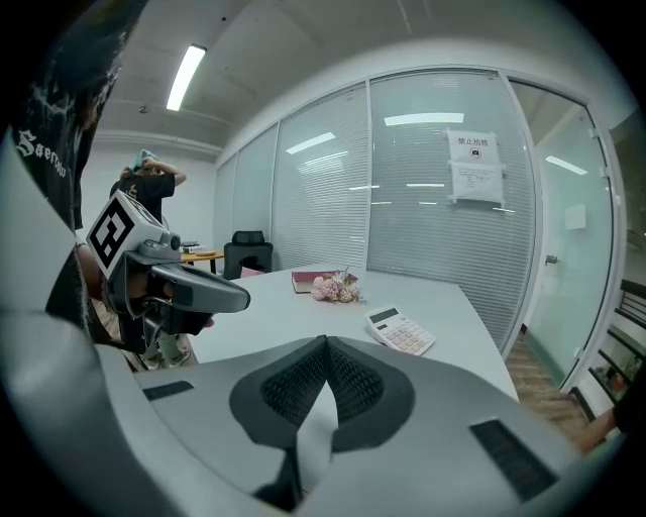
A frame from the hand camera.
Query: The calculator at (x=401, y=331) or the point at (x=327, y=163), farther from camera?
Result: the point at (x=327, y=163)
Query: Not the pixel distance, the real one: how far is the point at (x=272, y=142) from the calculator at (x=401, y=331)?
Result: 2250 mm
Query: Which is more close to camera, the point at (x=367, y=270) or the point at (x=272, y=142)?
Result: the point at (x=367, y=270)
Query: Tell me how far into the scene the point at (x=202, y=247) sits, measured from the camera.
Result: 1688 mm
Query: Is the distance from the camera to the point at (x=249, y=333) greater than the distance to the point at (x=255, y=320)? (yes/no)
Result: no
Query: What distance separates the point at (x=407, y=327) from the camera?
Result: 331 mm
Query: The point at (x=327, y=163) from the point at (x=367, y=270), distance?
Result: 970 mm
